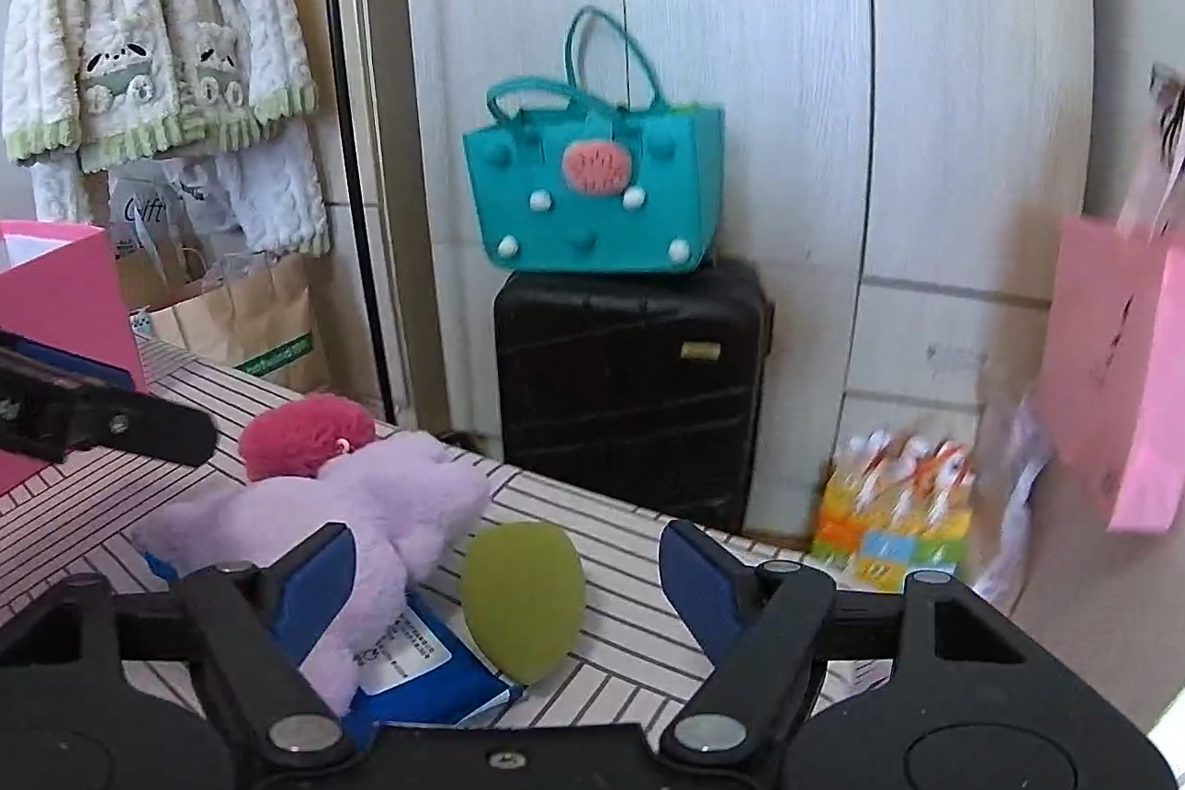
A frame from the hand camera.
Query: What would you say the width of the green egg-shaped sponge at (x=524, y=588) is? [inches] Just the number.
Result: 1.4
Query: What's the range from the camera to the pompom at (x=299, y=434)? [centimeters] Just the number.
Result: 26.9
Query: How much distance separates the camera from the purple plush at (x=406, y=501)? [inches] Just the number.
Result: 8.5
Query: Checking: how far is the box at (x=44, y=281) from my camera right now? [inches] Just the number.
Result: 11.7
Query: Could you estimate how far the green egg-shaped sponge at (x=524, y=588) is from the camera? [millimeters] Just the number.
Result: 192
